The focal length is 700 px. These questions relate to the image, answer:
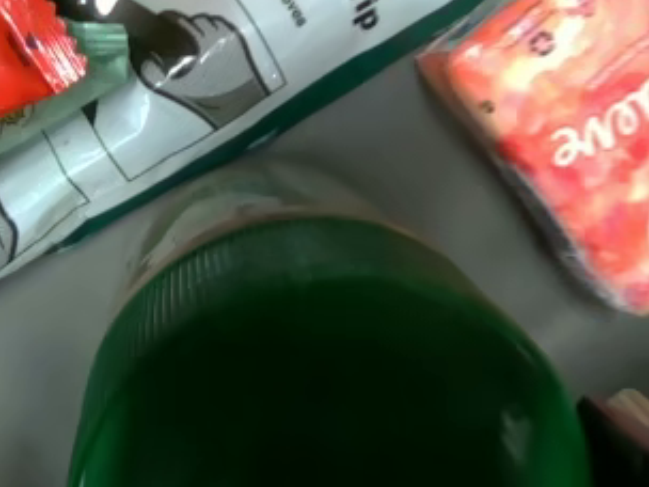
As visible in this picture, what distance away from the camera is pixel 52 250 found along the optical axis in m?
0.146

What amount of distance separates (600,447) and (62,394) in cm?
12.3

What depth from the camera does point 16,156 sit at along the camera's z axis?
0.131 metres

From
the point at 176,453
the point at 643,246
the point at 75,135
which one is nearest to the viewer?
the point at 176,453

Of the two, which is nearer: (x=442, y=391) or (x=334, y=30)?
(x=442, y=391)

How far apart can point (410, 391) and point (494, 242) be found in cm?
10.4

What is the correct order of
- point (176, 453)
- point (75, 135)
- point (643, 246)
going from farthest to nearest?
1. point (643, 246)
2. point (75, 135)
3. point (176, 453)

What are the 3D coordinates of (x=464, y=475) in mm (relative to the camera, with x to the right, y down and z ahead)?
(14, 25, 78)

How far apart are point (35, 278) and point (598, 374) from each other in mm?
137

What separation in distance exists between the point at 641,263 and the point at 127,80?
0.370ft

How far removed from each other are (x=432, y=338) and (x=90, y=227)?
0.308ft

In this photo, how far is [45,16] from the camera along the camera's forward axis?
3.84 inches

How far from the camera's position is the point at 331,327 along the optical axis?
73 millimetres

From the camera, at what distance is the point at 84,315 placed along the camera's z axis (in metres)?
0.160

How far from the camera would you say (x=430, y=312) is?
7.3cm

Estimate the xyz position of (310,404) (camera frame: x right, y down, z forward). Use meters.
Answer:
(-0.002, 0.017, 0.074)

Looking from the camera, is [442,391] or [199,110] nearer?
[442,391]

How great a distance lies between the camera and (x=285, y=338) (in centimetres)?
7.2

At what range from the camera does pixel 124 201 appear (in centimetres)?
14.1

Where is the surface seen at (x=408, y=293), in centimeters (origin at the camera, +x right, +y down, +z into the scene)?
(0.8, 0.5, 7.3)

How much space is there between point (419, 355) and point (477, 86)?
0.260 feet

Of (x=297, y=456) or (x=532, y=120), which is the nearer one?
(x=297, y=456)

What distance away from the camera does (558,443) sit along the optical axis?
7.8 cm
